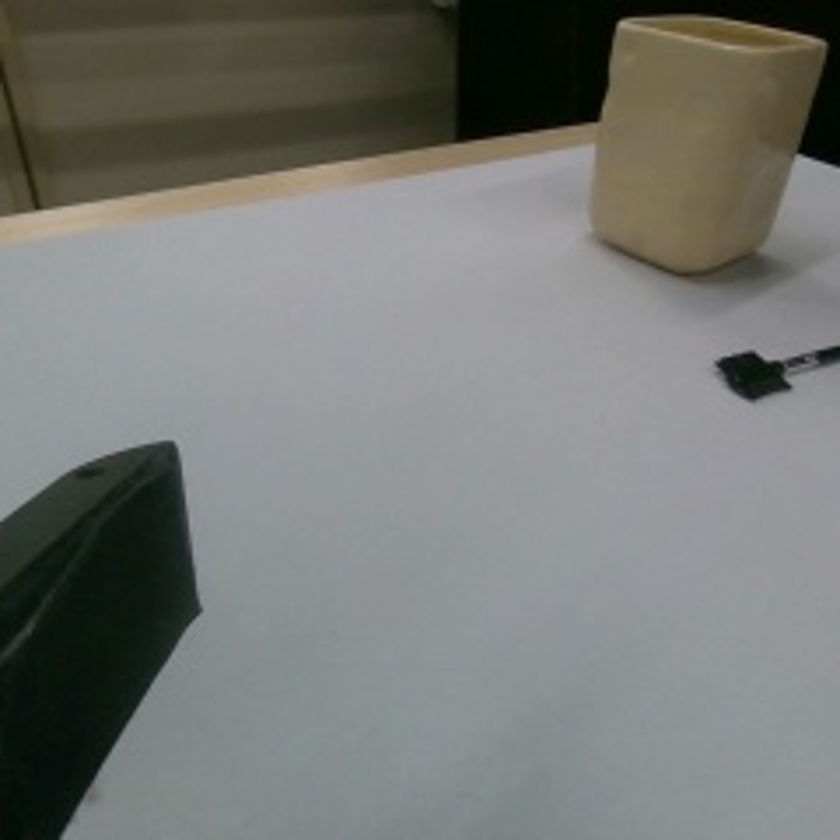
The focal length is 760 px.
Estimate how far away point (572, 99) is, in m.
1.435
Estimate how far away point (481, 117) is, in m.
1.400
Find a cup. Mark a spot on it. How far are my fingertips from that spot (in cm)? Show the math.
Where the fingertips would meet: at (534, 471), depth ~ 11.4 cm
Cup: at (712, 78), depth ~ 33.6 cm
Forward = object depth - fingertip depth = 33.6 - 11.4 = 22.2 cm
Right of the fingertips ~ 9.8 cm
Down from the fingertips ~ -16.0 cm
Total distance = sqrt(forward**2 + right**2 + down**2) = sqrt(22.2**2 + 9.8**2 + (-16.0)**2) = 29.1 cm
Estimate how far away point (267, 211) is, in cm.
42.3
